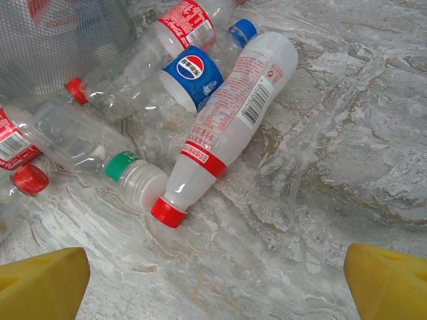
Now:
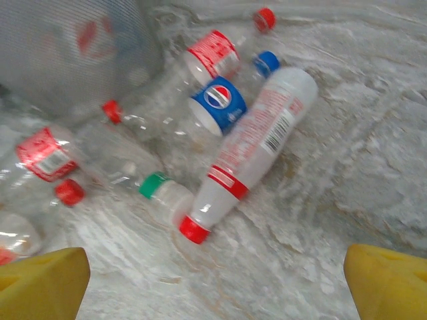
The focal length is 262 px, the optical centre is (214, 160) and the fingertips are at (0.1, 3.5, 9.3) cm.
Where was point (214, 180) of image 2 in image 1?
[188, 157]
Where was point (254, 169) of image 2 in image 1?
[231, 143]
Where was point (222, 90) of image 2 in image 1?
[195, 59]
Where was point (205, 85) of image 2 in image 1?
[177, 57]
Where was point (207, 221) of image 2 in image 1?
[182, 202]
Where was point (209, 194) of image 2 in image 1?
[184, 172]
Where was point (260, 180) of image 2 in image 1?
[239, 156]
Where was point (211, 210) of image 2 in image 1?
[186, 190]
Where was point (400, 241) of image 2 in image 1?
[388, 213]
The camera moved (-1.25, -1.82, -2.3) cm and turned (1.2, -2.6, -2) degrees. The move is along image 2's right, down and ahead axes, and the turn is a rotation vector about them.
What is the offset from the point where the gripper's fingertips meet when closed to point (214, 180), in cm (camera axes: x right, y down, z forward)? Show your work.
Match in image 1: (188, 157)
Lens distortion: small
Without the rotation = (188, 157) rotated by (-1.2, 2.6, 2) degrees = (200, 162)
Shift in y = 162 - 180 = -18 px
Pixels from centre = 162 - 160 = 2 px
Depth = (focal length * move down - pixels from centre * move ahead) / shift = (262 * (-1.82) - 2 * (-2.3)) / (-18) = (-476.84 - (-4.6)) / (-18) = -472.24 / (-18) = 26.2 cm
Right of the camera = (x - centre x) * depth / focal length = (214 - 214) * 26.2 / 262 = 0.0 cm
Down from the camera = (y - centre y) * depth / focal length = (180 - 160) * 26.2 / 262 = 2.0 cm
From the fingertips = (right, down, depth) - fingertips = (0.0, 2.0, 26.2) - (0.1, 3.5, 9.3) = (-0.1, -1.5, 16.9) cm
Between the fingers? no
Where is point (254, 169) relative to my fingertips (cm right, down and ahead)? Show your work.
Match in image 1: (231, 143)
Lens distortion: small
Without the rotation = (231, 143) rotated by (-1.2, 2.6, 2) degrees = (243, 149)
Shift in y = 149 - 169 = -20 px
Pixels from centre = 149 - 160 = -11 px
Depth = (focal length * move down - pixels from centre * move ahead) / shift = (262 * (-1.82) - (-11) * (-2.3)) / (-20) = (-476.84 - 25.3) / (-20) = -502.14 / (-20) = 25.1 cm
Right of the camera = (x - centre x) * depth / focal length = (254 - 214) * 25.1 / 262 = 3.8 cm
Down from the camera = (y - centre y) * depth / focal length = (169 - 160) * 25.1 / 262 = 0.9 cm
From the fingertips = (right, down, depth) - fingertips = (3.8, 0.9, 25.1) - (0.1, 3.5, 9.3) = (3.7, -2.6, 15.8) cm
Between the fingers? no
